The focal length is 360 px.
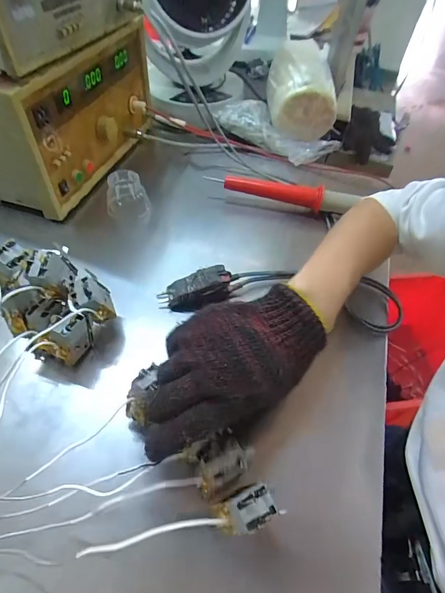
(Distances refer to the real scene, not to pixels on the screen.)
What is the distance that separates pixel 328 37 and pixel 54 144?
0.981 meters

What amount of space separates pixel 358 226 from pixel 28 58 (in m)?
0.395

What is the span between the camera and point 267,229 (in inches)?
22.19

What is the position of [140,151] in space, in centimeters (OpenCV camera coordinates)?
(-14.2, -25.0, 61.6)

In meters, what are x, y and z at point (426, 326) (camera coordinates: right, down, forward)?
(0.696, 0.102, 1.220)

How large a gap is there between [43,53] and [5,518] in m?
0.462

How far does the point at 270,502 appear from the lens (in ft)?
0.875

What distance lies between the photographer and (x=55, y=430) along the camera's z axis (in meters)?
0.330

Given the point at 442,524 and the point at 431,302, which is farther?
the point at 431,302

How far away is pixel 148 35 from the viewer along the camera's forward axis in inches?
21.90

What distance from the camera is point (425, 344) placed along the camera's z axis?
1.230m

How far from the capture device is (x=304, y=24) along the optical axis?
1051 millimetres

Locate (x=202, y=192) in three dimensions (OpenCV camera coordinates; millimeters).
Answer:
(-32, -166, 573)

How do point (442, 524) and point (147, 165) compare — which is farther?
point (147, 165)

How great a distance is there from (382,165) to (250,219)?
0.504 m

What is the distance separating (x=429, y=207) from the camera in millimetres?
356

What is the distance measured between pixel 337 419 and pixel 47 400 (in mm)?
294

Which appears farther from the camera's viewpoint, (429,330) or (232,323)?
(429,330)

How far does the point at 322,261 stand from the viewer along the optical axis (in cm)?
35.3

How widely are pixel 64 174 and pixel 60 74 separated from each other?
119mm

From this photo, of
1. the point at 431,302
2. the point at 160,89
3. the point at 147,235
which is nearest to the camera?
the point at 147,235

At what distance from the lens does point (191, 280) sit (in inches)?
16.23

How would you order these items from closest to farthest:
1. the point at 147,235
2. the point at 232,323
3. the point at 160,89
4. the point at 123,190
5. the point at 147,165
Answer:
the point at 232,323
the point at 123,190
the point at 147,235
the point at 147,165
the point at 160,89
